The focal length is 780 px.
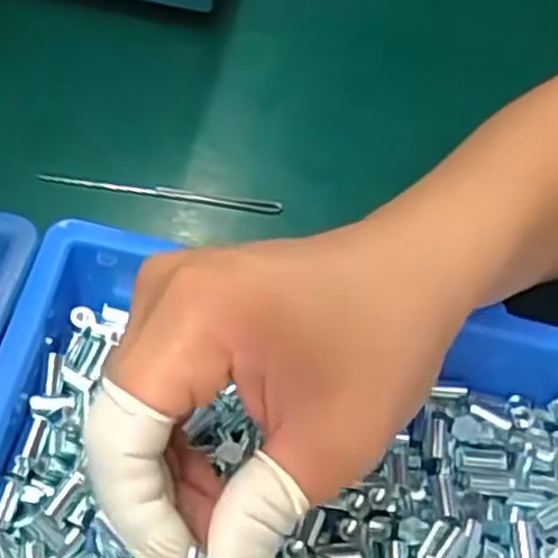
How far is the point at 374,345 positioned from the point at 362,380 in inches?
0.41

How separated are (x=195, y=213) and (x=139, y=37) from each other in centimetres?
15.6

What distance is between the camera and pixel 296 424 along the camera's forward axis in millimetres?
222

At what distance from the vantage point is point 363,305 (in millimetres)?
225

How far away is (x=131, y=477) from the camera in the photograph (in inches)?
8.02

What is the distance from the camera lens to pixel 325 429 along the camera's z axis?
22.2cm

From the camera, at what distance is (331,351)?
0.722 ft

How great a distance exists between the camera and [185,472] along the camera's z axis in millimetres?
255

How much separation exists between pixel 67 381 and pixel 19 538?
0.064m

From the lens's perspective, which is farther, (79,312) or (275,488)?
(79,312)

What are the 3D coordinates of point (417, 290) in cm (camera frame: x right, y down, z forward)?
(4.0, 0.3, 24.3)

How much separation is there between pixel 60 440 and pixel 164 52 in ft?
0.952

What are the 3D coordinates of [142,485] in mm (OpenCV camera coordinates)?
(-37, 55, 205)

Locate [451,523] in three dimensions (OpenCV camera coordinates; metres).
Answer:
(0.061, 0.088, 0.293)

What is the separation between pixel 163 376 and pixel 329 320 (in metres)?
0.049

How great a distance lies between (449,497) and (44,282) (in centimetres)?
17.9

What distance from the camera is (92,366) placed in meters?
0.310

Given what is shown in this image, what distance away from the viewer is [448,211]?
0.294 m

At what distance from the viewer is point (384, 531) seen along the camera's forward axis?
0.292 metres
